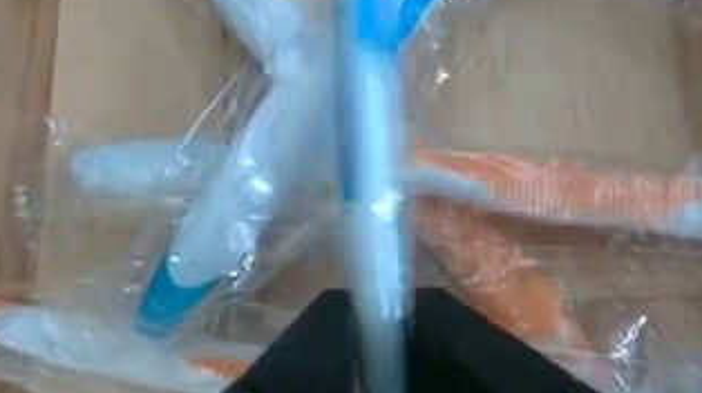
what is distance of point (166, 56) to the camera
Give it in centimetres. 15.0 centimeters
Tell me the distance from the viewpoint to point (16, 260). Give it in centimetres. 14.6 centimeters
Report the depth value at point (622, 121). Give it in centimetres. 12.5 centimeters
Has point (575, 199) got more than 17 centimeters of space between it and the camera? No
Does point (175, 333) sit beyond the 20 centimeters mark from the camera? No
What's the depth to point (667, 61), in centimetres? 12.6 centimeters
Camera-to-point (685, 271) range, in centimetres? 11.7 centimeters
